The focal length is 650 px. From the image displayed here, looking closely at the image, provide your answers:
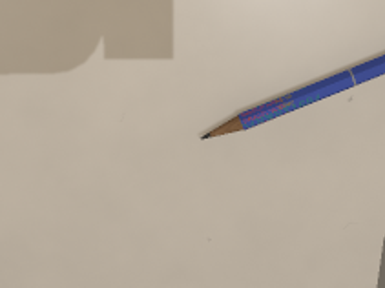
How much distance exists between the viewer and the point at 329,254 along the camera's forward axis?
0.406 m

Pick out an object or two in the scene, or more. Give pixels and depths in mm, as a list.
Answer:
- pencil (336, 82): 354 mm

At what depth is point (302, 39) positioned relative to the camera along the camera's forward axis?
0.354m

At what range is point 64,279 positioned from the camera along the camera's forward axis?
40.4 centimetres

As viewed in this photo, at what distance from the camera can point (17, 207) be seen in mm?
383

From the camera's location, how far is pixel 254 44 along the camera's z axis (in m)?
0.354
